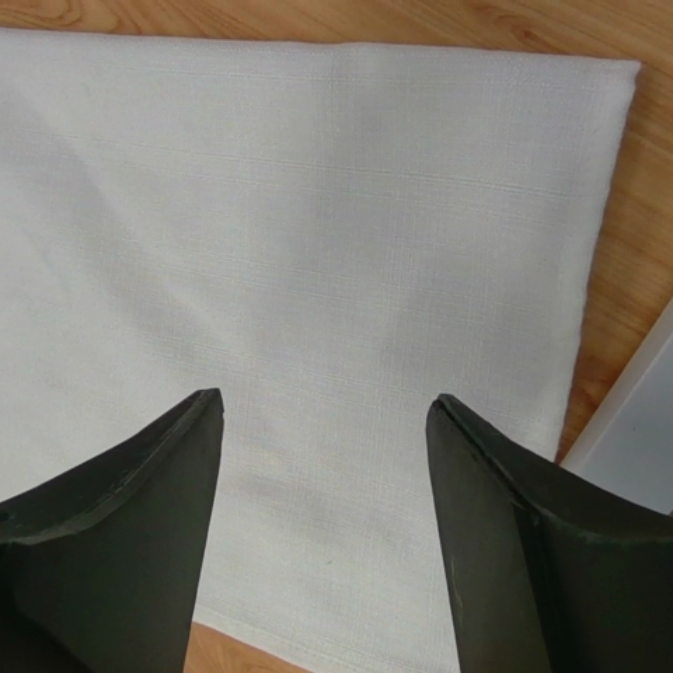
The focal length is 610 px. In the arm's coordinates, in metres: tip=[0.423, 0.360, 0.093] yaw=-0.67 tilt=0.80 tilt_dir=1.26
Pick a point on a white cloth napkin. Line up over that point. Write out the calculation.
White cloth napkin: at (76, 225)
Where the gripper would land: (394, 352)
Error right in the picture ≈ -0.140 m
Error up in the picture ≈ 0.048 m
Picture right, in the arm's axes = (cos(yaw), sin(yaw)) = (cos(-0.67), sin(-0.67)) = (0.784, -0.621)
Picture up, in the arm's axes = (-sin(yaw), cos(yaw)) = (0.621, 0.784)
Move = error right * picture right + error up * picture up = -0.140 * (0.784, -0.621) + 0.048 * (0.621, 0.784) = (-0.080, 0.125) m
Target = tip + move = (0.423, 0.360) + (-0.080, 0.125) = (0.343, 0.485) m
Length of the move = sqrt((-0.080)^2 + 0.125^2) = 0.148 m
Lined up to begin with (within 0.02 m)? 0.148 >= 0.02, so no
